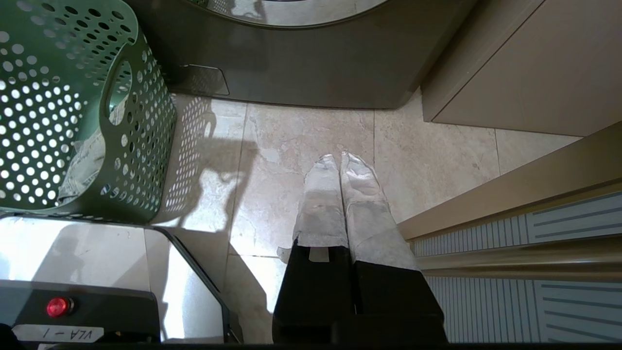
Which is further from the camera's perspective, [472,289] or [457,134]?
[457,134]

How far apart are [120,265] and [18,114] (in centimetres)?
39.8

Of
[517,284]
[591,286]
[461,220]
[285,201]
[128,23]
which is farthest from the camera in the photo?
[285,201]

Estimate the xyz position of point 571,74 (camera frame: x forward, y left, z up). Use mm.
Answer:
(598, -513, 194)

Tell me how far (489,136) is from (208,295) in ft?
2.589

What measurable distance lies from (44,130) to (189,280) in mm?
494

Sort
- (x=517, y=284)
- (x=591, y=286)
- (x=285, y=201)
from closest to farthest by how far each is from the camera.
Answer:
(x=591, y=286) < (x=517, y=284) < (x=285, y=201)

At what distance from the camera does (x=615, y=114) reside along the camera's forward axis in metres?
0.720

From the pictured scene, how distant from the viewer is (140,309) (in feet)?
1.450

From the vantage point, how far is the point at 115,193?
0.505 m

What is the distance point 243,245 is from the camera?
71.4 centimetres

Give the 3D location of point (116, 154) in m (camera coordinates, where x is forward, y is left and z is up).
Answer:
(0.492, 0.307, 0.030)

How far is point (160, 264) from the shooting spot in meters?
0.457

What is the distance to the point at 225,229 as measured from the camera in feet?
2.363

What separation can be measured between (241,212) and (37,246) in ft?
1.214

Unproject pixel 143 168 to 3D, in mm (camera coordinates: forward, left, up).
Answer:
(598, 322, 9)

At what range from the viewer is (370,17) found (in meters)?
0.518

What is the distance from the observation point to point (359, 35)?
1.832 ft

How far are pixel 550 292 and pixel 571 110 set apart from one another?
0.643 m

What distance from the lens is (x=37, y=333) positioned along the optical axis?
42.6 cm

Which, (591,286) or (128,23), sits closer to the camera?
(591,286)

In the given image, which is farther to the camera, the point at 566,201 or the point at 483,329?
the point at 483,329

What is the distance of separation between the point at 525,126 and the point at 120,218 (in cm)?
96.9
